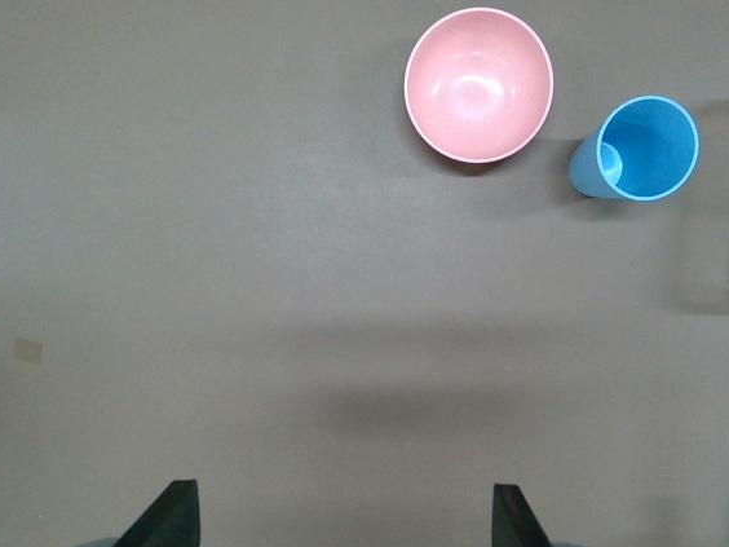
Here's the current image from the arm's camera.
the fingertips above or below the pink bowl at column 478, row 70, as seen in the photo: below
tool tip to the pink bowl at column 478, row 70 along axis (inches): 13.8
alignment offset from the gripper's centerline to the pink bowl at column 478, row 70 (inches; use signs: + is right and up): (+4.2, +10.1)
